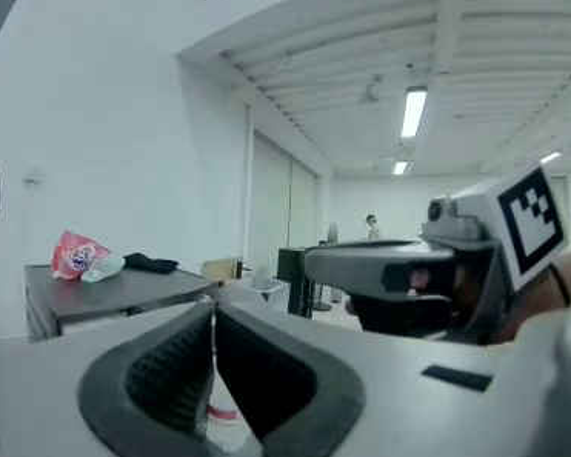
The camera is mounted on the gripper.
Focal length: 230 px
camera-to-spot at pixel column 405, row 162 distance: 15 ft
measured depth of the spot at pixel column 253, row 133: 9 ft
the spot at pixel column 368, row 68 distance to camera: 7 ft
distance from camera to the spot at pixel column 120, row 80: 3 ft
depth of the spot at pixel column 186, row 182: 6 ft
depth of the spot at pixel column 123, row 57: 3 ft
